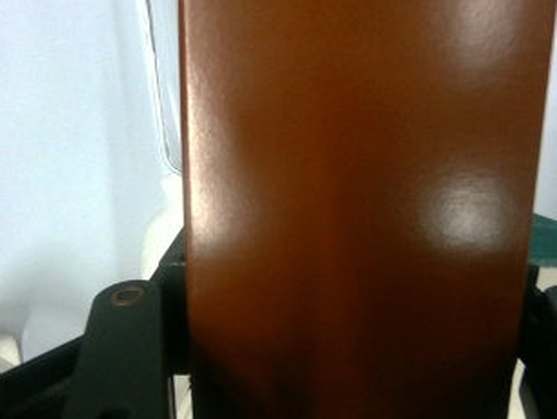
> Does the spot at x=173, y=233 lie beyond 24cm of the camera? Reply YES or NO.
NO.
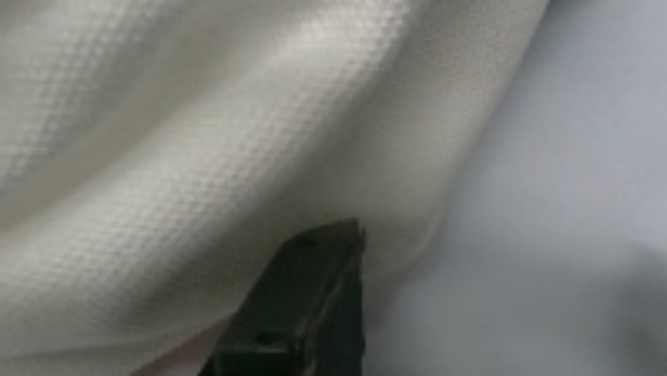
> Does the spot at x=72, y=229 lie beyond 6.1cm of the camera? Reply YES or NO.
YES.
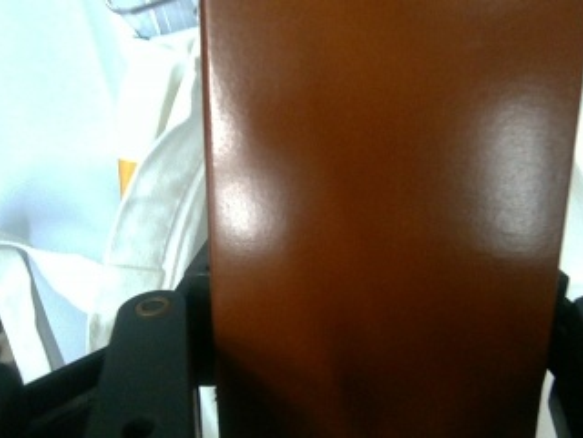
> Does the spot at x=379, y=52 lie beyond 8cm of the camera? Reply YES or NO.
NO.
